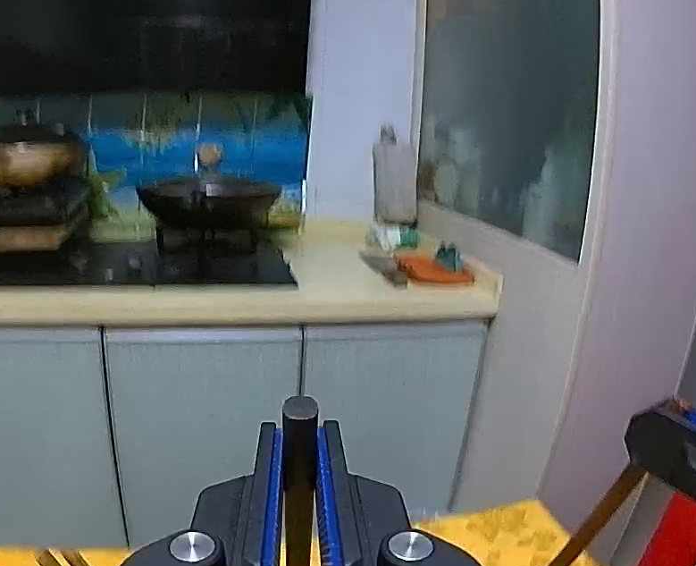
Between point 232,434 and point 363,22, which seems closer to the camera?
point 232,434

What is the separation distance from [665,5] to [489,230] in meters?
0.588

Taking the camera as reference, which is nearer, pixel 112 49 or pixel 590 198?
pixel 590 198

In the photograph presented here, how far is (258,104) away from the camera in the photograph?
1.387 meters

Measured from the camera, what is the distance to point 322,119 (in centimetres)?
144.3

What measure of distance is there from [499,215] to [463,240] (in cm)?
14.3

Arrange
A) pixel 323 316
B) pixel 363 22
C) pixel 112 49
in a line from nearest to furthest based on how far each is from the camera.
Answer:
pixel 323 316 → pixel 112 49 → pixel 363 22

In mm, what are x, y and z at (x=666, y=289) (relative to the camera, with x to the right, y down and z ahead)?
(561, 5, 855)

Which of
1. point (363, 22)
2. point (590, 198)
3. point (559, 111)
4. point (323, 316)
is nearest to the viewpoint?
point (590, 198)

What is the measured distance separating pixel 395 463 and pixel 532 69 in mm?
849

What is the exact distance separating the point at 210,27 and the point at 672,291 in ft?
3.729

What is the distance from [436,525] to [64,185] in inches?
38.64

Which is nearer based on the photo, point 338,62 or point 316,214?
point 338,62

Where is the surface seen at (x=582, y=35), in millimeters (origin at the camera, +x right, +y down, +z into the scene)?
(393, -405, 784)

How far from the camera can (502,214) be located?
109.6 centimetres

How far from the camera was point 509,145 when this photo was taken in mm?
1055

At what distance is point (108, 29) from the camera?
111.7cm

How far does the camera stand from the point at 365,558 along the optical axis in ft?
0.260

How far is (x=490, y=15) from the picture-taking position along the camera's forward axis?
1080 millimetres

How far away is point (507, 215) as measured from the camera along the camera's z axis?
42.24 inches

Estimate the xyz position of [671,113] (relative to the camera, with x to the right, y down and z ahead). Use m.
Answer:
(0.537, -0.280, 0.765)

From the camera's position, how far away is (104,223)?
53.71 inches

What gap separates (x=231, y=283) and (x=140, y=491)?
18.40 inches
